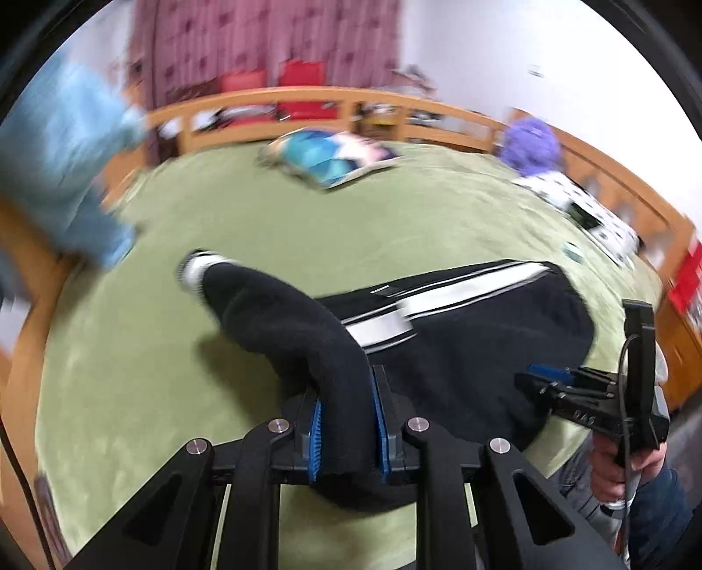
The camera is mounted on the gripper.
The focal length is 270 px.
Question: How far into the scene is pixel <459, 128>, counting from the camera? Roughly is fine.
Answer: Roughly 1.57 metres

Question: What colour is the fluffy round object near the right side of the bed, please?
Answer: Purple

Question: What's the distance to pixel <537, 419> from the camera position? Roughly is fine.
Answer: Roughly 0.23 metres

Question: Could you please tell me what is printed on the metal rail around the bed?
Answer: The rail around the bed is made of wood, not metal.

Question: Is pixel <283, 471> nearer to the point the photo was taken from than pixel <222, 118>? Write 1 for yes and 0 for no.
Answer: 1

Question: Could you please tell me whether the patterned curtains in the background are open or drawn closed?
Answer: Drawn closed

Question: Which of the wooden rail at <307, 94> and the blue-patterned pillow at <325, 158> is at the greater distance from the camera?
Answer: The wooden rail

